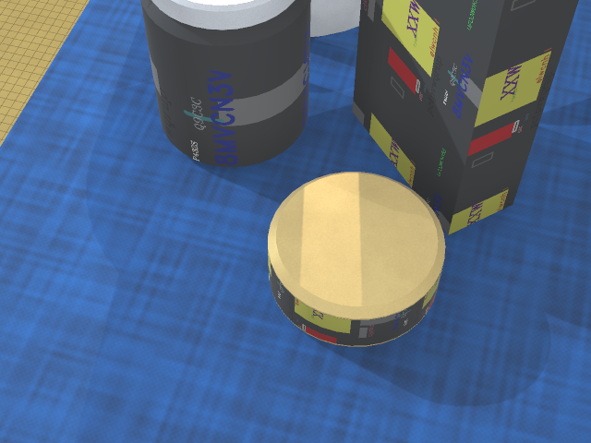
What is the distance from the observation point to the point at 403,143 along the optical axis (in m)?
0.50

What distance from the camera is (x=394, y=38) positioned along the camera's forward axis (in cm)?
46.2

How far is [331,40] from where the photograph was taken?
1.903 ft

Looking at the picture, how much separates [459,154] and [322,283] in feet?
0.29

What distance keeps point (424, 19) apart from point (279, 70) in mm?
79

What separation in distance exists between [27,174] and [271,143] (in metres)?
0.13

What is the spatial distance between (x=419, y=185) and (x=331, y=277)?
9.1 centimetres

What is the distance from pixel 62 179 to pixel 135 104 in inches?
2.53

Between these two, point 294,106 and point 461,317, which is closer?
point 461,317

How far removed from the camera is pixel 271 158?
518mm

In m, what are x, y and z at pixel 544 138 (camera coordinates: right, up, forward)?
(0.140, 0.046, 0.536)

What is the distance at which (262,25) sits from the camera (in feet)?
1.46

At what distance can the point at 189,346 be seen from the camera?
0.46 metres

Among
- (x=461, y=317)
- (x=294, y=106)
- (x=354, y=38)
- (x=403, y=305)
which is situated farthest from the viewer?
(x=354, y=38)

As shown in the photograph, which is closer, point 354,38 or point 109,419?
point 109,419

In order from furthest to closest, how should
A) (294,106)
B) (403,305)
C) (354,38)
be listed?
(354,38) > (294,106) > (403,305)

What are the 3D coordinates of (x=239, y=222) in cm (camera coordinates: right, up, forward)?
(-2.9, -0.1, 50.2)

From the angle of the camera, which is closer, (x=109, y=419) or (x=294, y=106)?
(x=109, y=419)

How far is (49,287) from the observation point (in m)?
0.48

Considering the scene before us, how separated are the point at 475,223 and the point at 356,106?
0.10 m

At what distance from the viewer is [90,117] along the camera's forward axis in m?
0.54

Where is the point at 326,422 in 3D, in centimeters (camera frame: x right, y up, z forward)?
(1.4, -9.2, 43.7)

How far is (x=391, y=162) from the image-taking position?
1.723 feet
